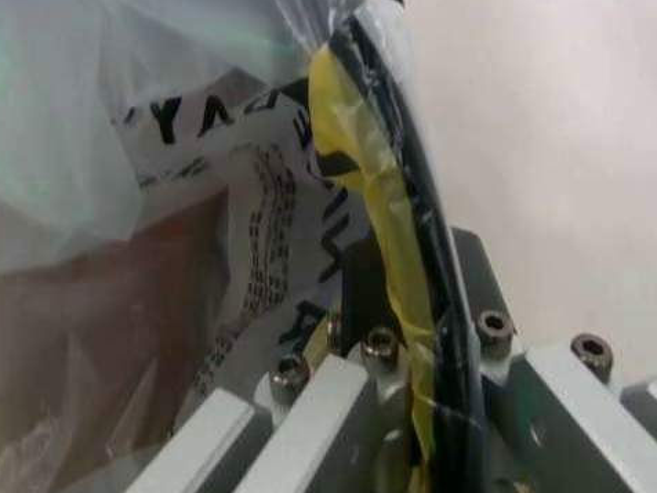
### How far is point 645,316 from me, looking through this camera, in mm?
Roughly 383 millimetres from the viewpoint.

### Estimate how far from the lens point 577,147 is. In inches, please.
I'd estimate 14 inches.

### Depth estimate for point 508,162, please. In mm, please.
Depth: 406 millimetres.

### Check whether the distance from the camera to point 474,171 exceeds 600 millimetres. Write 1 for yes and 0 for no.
0

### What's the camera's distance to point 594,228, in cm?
Estimated at 38 centimetres.

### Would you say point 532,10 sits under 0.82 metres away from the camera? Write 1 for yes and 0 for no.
1

